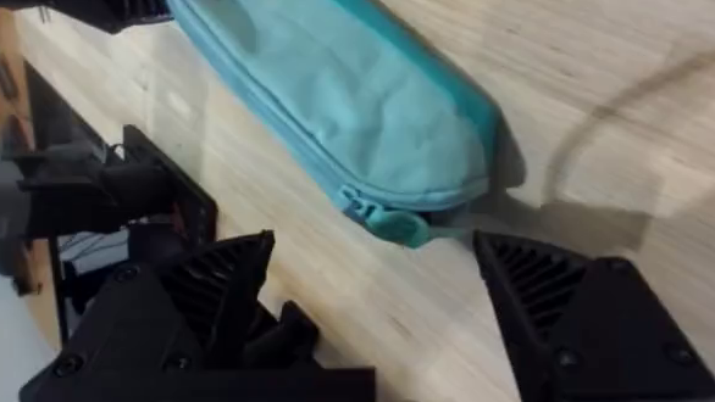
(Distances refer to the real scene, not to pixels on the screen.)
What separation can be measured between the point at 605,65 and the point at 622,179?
0.055m

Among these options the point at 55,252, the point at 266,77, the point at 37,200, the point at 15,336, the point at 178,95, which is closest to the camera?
the point at 266,77

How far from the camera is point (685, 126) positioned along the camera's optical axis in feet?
0.620

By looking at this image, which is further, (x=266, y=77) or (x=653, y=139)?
(x=266, y=77)

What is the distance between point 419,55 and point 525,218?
110mm

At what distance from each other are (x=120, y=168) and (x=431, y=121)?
1.307ft

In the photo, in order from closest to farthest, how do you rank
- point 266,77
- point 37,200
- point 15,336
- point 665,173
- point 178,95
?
point 665,173, point 266,77, point 37,200, point 178,95, point 15,336

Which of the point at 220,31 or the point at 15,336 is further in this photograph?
the point at 15,336

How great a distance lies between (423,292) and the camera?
318mm

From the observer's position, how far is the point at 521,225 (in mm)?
253

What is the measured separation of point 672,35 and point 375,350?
294mm

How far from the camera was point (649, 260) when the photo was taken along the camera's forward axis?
212 millimetres

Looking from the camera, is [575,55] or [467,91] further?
[467,91]

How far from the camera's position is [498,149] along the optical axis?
0.250 m

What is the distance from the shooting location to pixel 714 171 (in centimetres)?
18.6

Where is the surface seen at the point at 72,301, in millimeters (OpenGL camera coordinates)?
(-1360, -482, -2171)

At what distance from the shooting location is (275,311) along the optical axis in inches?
18.18

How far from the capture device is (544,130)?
0.230 meters

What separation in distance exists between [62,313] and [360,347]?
2232 millimetres

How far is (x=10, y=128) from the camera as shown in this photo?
1.560m

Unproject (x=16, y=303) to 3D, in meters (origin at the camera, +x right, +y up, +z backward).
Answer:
(-1.900, -0.576, -2.542)

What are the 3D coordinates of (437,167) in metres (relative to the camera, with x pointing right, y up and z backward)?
(0.038, 0.016, -0.211)

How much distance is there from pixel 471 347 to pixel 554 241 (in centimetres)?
10.2
